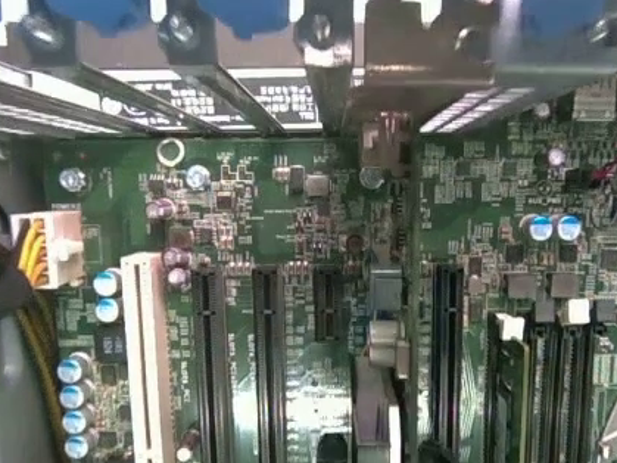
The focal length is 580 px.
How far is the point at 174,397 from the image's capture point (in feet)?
0.664

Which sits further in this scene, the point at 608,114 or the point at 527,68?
the point at 608,114

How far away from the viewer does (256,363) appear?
20.2 centimetres

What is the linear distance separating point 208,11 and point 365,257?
5.05 inches

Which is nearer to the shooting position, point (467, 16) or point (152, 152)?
point (467, 16)

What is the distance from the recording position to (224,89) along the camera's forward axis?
0.373 ft

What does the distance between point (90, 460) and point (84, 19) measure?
0.173m

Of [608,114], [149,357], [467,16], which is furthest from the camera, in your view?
[149,357]

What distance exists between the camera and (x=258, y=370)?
202mm

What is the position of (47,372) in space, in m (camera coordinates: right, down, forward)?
(-0.089, 0.049, 0.203)

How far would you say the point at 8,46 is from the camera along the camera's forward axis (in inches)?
3.71

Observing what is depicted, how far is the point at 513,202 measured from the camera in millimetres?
194

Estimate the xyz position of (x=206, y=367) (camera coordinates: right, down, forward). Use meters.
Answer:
(-0.035, 0.048, 0.202)

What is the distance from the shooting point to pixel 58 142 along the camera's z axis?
0.660ft

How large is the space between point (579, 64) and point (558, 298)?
0.404 ft

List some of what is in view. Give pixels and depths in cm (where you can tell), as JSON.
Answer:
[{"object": "green motherboard", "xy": [299, 239], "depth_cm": 19.9}, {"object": "gpu", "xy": [377, 409]}]

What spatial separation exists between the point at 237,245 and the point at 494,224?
0.288ft

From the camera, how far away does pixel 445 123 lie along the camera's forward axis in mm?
157
